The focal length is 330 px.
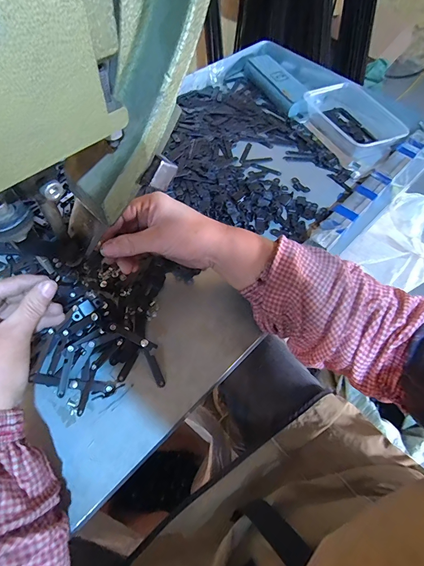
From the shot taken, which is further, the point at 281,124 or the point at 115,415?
the point at 281,124

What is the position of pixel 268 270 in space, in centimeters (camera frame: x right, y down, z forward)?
(5.6, -1.2, 33.5)

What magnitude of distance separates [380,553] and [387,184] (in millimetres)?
454

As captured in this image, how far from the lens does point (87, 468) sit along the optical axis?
29.5cm

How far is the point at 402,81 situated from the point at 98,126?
8.119 ft

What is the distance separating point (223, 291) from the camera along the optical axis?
0.41m

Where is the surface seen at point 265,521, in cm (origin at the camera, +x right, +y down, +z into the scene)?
(6.4, 29.1, 40.0)

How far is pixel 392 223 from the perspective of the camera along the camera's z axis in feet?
3.45

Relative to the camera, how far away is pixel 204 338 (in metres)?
0.38

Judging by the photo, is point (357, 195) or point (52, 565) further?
point (357, 195)

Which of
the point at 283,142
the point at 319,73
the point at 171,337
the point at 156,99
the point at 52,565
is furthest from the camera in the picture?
the point at 319,73

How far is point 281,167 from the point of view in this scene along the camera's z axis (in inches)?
20.77

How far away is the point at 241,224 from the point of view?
1.480 ft

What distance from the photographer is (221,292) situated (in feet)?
1.34

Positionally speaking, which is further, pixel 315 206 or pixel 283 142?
pixel 283 142

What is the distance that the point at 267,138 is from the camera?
0.56 metres

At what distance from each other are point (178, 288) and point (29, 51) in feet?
0.98

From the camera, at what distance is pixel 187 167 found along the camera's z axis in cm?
49.3

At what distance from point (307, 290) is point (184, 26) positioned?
0.803ft

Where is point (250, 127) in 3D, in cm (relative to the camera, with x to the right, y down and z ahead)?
(6.4, -27.0, 57.3)

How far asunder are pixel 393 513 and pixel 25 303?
1.085 feet

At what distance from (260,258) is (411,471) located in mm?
405

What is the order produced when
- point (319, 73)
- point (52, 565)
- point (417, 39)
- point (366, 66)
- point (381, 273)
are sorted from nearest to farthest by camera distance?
point (52, 565) → point (319, 73) → point (381, 273) → point (366, 66) → point (417, 39)
